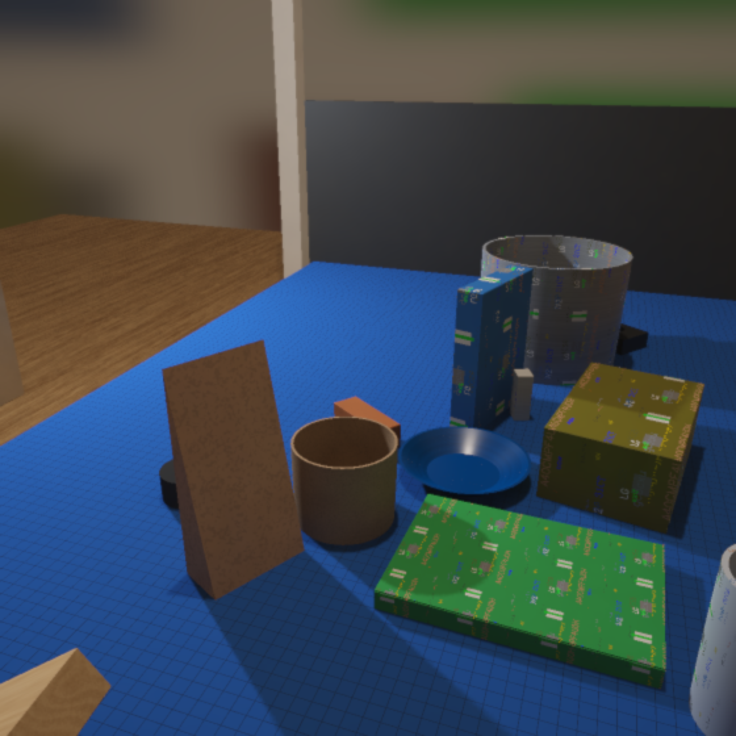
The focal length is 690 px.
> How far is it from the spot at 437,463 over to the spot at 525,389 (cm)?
16.7
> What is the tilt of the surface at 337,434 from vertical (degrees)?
0
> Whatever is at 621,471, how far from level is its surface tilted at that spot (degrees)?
90
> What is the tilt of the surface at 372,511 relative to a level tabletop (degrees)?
88
